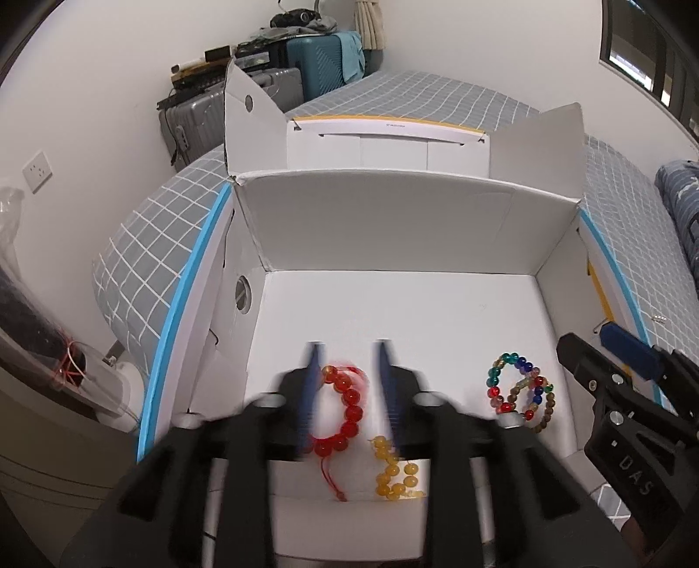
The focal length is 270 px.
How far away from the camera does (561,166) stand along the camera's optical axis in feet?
0.680

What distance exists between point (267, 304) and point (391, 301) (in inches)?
4.88

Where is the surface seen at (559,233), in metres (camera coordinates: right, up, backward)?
(0.228, 0.057, -0.218)

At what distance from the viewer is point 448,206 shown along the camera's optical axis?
0.695 ft

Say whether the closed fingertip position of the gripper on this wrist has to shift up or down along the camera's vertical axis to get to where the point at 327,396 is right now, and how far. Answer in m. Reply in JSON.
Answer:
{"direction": "down", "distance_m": 0.055}

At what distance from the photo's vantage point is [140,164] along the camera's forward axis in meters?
0.605

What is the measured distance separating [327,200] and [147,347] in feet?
0.855

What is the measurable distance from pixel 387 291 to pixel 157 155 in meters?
0.883

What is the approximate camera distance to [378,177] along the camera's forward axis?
19.2cm

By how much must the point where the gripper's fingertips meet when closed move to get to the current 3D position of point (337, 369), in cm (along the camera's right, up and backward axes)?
(-0.8, -3.4, -8.4)

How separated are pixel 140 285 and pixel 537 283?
51.1 cm

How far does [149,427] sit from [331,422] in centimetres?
14.0

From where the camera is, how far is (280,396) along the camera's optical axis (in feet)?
0.268

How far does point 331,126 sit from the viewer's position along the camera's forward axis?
37.2 cm

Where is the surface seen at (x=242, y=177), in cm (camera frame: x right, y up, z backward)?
(-8.3, 8.7, -18.9)

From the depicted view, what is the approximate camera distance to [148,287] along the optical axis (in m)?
0.276

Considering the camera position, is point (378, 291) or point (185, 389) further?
point (378, 291)

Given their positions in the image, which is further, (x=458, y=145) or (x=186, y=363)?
(x=458, y=145)

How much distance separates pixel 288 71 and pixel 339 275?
2.665 ft

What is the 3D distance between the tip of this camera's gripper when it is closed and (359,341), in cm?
11.1

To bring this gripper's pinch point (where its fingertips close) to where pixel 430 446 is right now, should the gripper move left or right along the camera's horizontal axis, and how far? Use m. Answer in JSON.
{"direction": "right", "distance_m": 0.024}

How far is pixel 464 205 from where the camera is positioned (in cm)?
20.9

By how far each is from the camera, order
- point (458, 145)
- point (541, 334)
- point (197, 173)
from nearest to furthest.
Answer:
point (541, 334) → point (458, 145) → point (197, 173)

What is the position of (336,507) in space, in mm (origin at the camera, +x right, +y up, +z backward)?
(-9, -174, -158)

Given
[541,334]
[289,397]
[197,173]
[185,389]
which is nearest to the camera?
[289,397]

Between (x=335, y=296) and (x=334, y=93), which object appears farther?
(x=334, y=93)

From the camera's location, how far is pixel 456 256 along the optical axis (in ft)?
0.856
